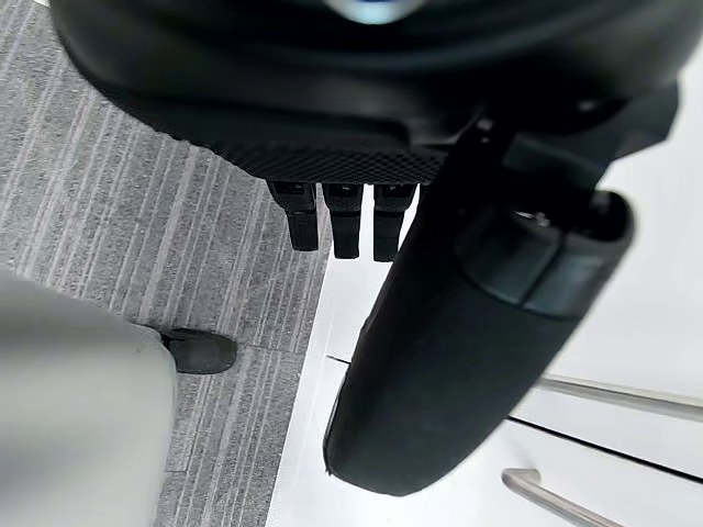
### how far away is the spot at column 332, row 355 from the camera in this shot
0.542 metres from the camera.

### Please verify whether the lens is less than 0.075 metres from the spot at column 576, row 460.
nope

### Tell me how far into the scene the spot at column 341, row 235 sits, measured from the camera.
The depth is 0.162 metres.

### Checking: how far is the spot at column 646, row 441 from my camera right now?
Depth: 0.161 metres.

### Check whether the distance from the camera to the spot at column 430, row 457 exceeds 0.05 metres.
yep

### Could you work out the distance between the spot at column 341, row 235 and the spot at column 430, row 457?
Around 0.115 metres.

### Determine whether the spot at column 352, row 440 is positioned at a distance of less than 0.05 metres from the camera.
nope

### Camera distance of the spot at column 687, row 483?
About 0.145 metres from the camera.

